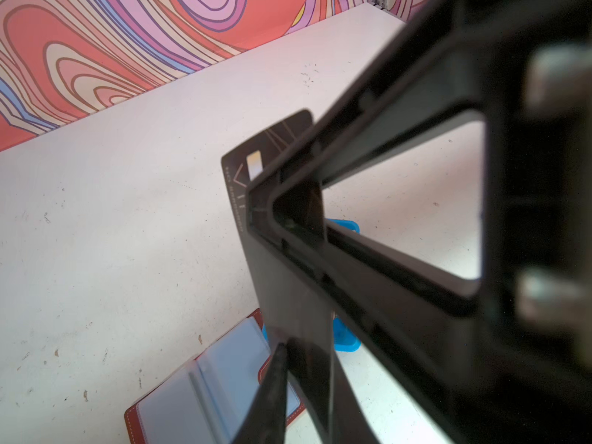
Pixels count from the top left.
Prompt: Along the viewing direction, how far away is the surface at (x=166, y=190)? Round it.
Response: 40 cm.

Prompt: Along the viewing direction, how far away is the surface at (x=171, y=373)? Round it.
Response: 27 cm.

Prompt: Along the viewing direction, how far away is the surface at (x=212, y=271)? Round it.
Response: 32 cm.

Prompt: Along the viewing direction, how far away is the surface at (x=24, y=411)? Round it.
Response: 27 cm.

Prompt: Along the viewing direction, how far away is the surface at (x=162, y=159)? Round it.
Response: 43 cm.

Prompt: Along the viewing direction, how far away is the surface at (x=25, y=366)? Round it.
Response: 29 cm.

